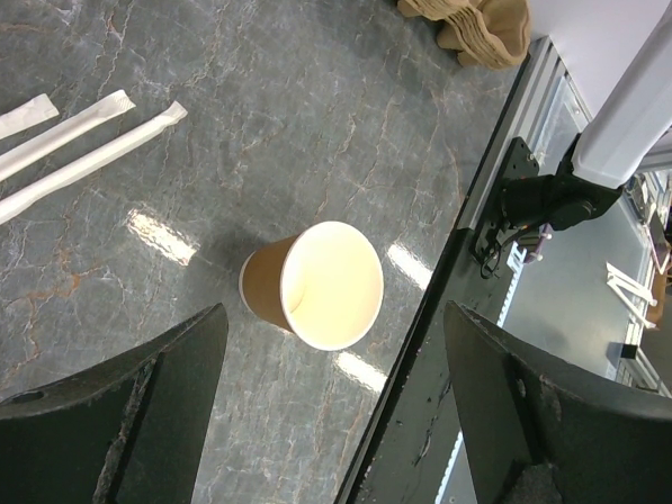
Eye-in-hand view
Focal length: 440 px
In terms of distance to the camera, between the point at <451, 42> and the point at <84, 237> the larger belongs to the point at <451, 42>.
Compared with the point at <375, 263>, the point at <415, 50> is farther from the lens by 6.9 inches.
Looking through the camera, the point at <345, 405> is about 16.7 inches away.
The straight-line distance between the point at <426, 244> and the point at <345, 405> is 7.9 inches.
The point at <426, 244> lies at roughly 19.8 inches from the camera.
The point at <441, 398> has a depth from the camera of 19.9 inches.
